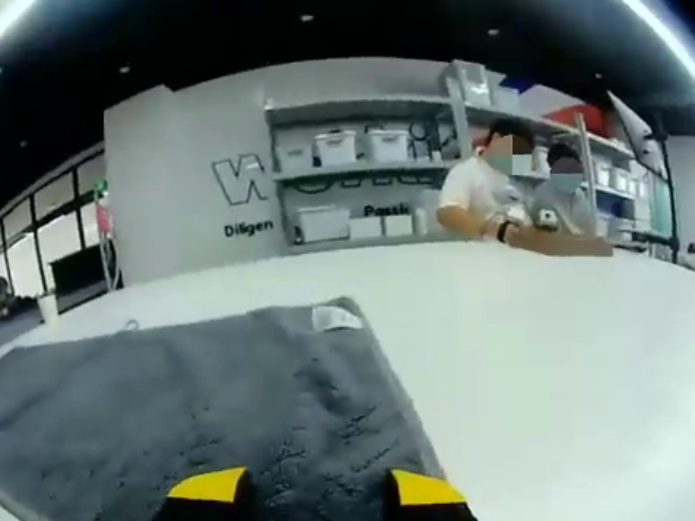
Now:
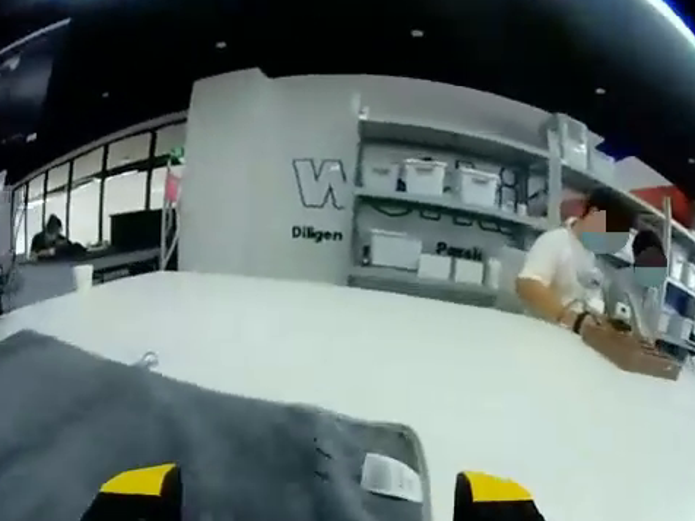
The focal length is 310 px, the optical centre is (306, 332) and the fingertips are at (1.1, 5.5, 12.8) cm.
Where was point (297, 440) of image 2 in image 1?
[262, 325]
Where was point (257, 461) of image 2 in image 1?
[236, 343]
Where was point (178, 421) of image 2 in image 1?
[166, 340]
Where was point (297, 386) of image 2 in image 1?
[254, 305]
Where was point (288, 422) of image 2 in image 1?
[252, 321]
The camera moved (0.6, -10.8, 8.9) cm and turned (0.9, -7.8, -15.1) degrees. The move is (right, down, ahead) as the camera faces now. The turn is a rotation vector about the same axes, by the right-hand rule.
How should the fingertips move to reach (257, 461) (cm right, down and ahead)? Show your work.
Same point in image 1: (236, 343)
Lens distortion: too large to triangulate
Depth ≈ 23.2 cm
Right of the camera ≈ -4.0 cm
Down from the camera ≈ 10.5 cm
Offset = (right, down, depth) - fingertips = (-4.0, 10.5, 23.2) - (1.1, 5.5, 12.8) = (-5.1, 5.0, 10.4) cm
Between the fingers? no
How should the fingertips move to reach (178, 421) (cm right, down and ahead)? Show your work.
Same point in image 1: (166, 340)
Lens distortion: too large to triangulate
Depth ≈ 27.3 cm
Right of the camera ≈ -12.4 cm
Down from the camera ≈ 8.6 cm
Offset = (right, down, depth) - fingertips = (-12.4, 8.6, 27.3) - (1.1, 5.5, 12.8) = (-13.5, 3.1, 14.5) cm
Between the fingers? no
